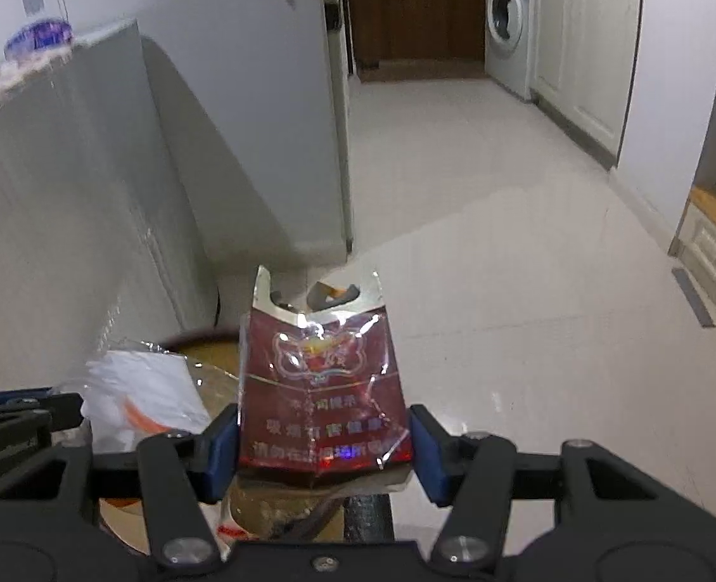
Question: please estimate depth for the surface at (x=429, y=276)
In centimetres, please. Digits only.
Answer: 126.3

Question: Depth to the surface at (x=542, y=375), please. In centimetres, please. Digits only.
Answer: 99.4

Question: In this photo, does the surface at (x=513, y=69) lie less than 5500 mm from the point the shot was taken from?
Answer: Yes.

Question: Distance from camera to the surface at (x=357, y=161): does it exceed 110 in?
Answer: No.

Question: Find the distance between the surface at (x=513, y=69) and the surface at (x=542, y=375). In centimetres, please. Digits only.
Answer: 197.9

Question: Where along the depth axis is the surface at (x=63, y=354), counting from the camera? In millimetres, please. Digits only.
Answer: 515

